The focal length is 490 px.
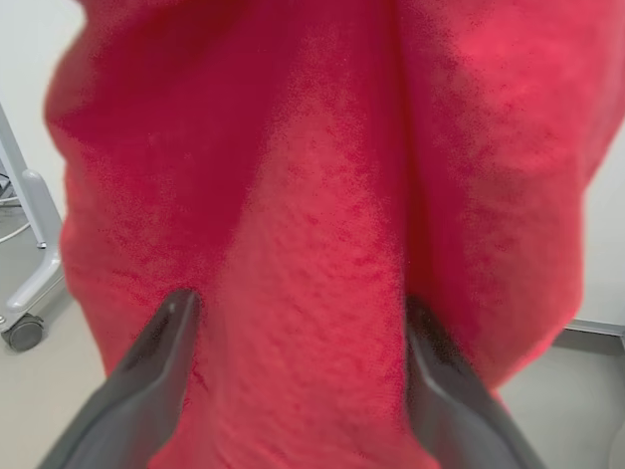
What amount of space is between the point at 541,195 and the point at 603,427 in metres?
0.708

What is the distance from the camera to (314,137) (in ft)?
0.284

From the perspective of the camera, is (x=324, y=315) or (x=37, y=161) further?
(x=37, y=161)

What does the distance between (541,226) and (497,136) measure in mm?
17

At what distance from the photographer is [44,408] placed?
0.684m

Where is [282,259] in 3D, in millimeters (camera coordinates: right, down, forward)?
(-6, 5, 93)

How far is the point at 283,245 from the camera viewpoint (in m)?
0.092

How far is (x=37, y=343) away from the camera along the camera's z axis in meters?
0.796

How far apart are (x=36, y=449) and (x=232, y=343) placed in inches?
27.22

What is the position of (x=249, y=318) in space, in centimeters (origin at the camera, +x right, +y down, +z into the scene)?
(-1.3, 1.7, 9.9)

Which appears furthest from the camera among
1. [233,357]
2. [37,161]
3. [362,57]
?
[37,161]

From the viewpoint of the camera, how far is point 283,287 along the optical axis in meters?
0.094

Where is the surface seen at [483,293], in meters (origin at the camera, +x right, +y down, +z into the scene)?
(0.031, 0.011, 0.090)

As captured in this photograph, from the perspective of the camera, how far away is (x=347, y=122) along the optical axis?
85 millimetres

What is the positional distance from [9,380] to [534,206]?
86.5 cm

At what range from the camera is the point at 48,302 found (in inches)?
33.67

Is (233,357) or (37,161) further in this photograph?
(37,161)

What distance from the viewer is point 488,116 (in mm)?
77

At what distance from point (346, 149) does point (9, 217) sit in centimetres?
129.7

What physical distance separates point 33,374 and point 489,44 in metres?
0.855

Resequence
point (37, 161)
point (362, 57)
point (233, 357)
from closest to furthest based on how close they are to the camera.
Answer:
point (362, 57) → point (233, 357) → point (37, 161)

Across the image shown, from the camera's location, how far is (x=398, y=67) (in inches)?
3.25
